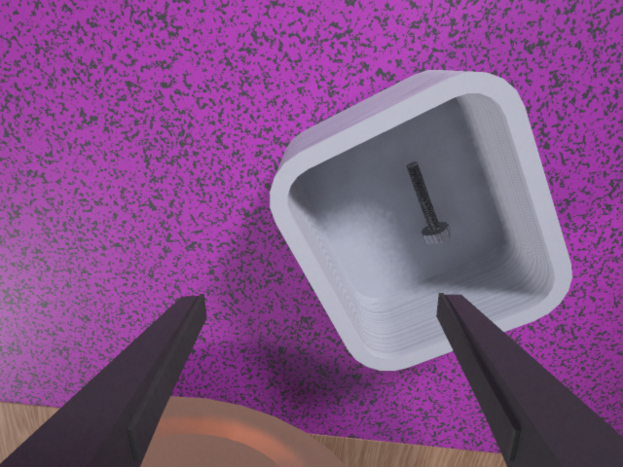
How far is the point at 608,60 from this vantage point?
0.191 meters

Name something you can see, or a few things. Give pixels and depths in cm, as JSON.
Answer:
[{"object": "bolt", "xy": [433, 227], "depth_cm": 21.1}, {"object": "bin", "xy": [383, 220], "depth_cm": 22.0}]

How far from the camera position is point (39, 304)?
248mm

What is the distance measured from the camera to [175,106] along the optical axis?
0.203 meters

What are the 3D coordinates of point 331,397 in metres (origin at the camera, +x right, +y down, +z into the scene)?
(0.013, 0.109, 0.272)

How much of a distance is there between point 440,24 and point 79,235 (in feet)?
0.711

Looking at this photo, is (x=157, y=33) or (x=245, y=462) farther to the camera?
(x=245, y=462)

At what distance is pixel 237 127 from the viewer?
0.206 m

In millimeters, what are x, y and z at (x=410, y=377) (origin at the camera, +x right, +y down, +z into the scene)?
(64, 92, 264)

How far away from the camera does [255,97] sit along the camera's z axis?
20.1cm

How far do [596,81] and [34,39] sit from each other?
265 millimetres

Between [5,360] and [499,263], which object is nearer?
[499,263]

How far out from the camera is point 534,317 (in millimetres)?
179

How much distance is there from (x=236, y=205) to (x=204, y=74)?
0.067 meters

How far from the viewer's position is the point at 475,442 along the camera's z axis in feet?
0.934

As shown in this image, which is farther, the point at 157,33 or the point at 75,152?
the point at 75,152

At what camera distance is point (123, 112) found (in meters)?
0.204

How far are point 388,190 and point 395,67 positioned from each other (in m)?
0.059
